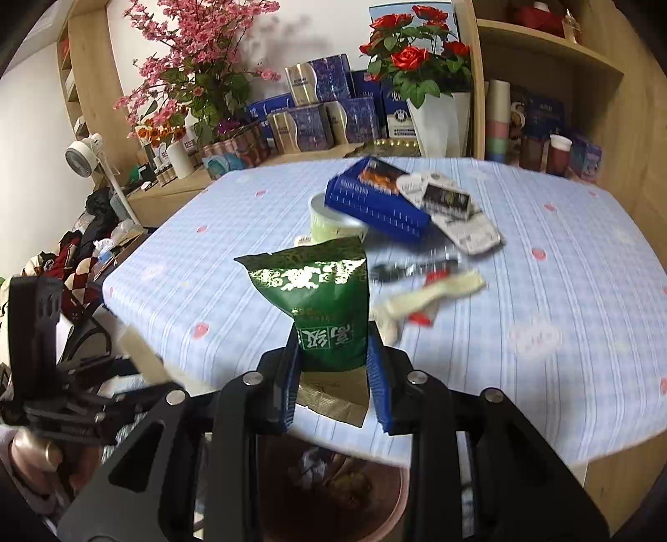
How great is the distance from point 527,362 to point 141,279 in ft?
2.033

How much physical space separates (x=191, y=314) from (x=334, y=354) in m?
0.276

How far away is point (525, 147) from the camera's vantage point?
1.556 feet

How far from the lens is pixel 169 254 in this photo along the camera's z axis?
1.493 ft

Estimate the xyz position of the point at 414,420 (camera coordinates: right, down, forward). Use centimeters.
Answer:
(2.3, 4.4, 6.1)

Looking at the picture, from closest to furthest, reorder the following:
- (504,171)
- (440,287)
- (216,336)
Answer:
(440,287)
(216,336)
(504,171)

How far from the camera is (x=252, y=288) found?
1.074 ft

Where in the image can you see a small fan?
(81, 156)

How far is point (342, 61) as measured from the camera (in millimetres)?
611

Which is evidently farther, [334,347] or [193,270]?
[193,270]

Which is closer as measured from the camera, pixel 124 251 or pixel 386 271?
pixel 386 271

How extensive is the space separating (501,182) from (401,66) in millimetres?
310

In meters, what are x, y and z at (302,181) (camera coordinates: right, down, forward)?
(-0.072, -0.195, 0.564)

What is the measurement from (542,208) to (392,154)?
44.3 centimetres

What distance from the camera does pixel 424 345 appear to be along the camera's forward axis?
223 millimetres

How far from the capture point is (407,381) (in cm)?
7.3

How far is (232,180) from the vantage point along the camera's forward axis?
2.309ft

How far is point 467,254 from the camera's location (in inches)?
10.52
